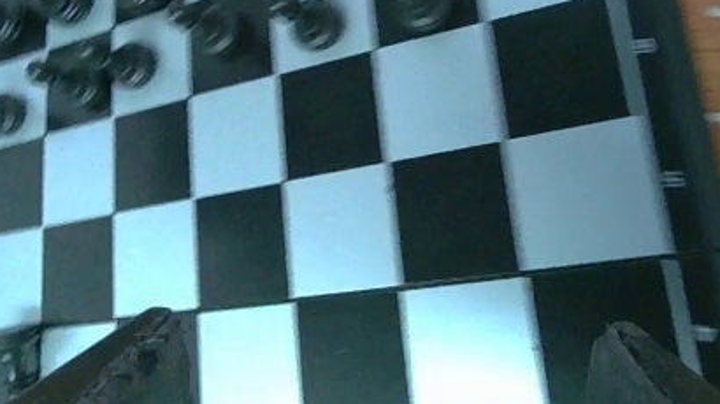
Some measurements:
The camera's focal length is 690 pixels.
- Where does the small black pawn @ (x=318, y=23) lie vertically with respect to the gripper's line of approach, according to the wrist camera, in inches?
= up: 0.3
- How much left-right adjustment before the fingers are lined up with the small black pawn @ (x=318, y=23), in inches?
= left: 0.8
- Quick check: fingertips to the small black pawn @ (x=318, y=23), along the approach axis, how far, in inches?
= 4.3
